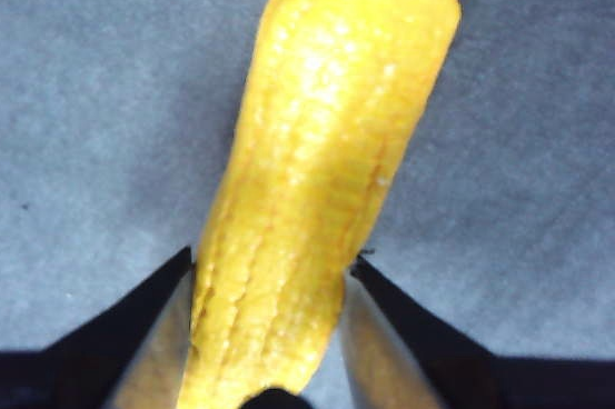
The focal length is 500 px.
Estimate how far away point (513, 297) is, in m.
0.149
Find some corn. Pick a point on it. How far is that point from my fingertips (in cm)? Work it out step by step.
Where the fingertips would meet: at (267, 259), depth ≈ 13.4 cm
Corn: at (333, 153), depth ≈ 10.7 cm
Ahead = object depth − fingertip depth = 10.7 − 13.4 = -2.7 cm
Right of the fingertips ≈ 1.4 cm
Down from the fingertips ≈ -2.8 cm
Straight-line distance = √(ahead² + right² + down²) = √((-2.7)² + 1.4² + (-2.8)²) = 4.1 cm
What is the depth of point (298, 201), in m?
0.110
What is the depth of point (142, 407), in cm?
8.8
